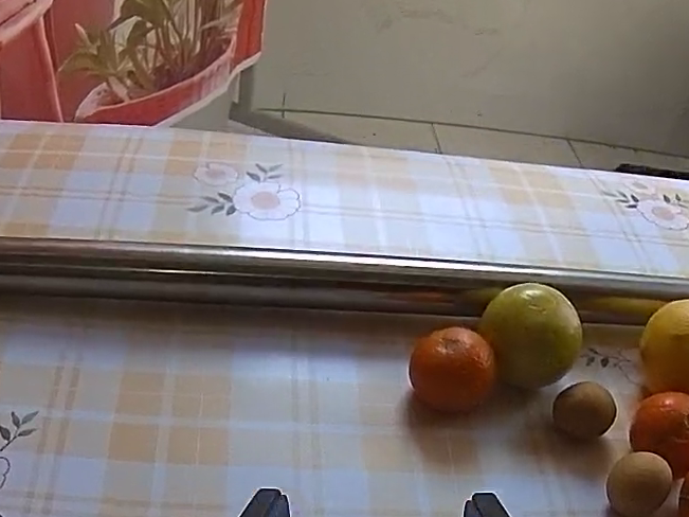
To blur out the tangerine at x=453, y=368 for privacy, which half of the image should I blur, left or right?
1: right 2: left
1: right
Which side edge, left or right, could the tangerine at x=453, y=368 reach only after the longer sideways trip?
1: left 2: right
1: left
